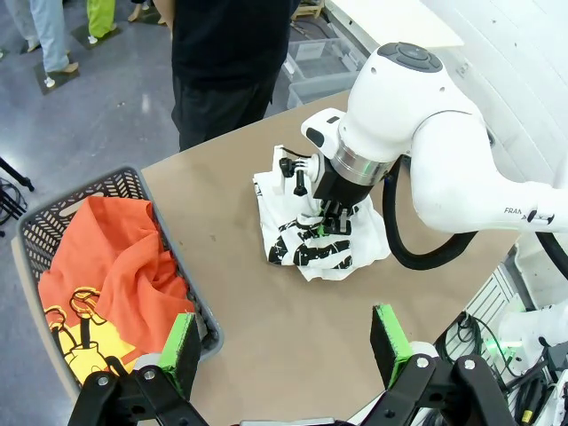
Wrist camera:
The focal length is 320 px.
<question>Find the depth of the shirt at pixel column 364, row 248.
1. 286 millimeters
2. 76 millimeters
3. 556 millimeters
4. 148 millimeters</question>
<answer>3</answer>
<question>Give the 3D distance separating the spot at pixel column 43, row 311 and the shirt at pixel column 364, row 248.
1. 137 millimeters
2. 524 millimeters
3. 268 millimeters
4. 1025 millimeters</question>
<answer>2</answer>
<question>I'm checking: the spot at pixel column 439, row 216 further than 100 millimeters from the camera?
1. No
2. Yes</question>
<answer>2</answer>
